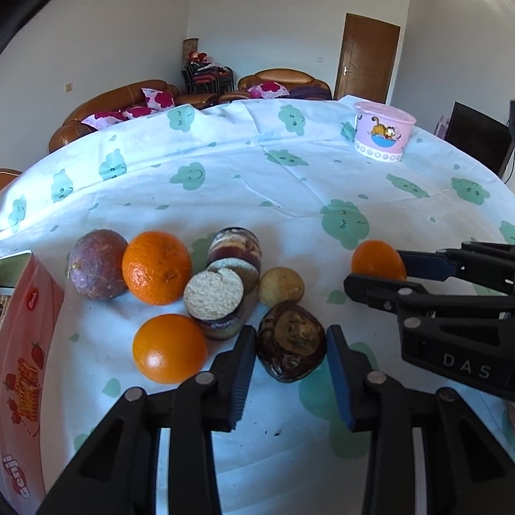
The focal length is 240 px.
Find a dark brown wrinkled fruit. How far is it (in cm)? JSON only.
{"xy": [291, 340], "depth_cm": 11.0}
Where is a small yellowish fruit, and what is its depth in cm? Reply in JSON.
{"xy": [281, 286], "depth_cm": 13.4}
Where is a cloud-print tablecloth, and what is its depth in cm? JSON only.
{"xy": [258, 190], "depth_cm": 23.8}
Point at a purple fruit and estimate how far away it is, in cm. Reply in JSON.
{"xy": [97, 263], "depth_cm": 11.1}
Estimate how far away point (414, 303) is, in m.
0.099
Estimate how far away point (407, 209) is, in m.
0.248
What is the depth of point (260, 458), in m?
0.090
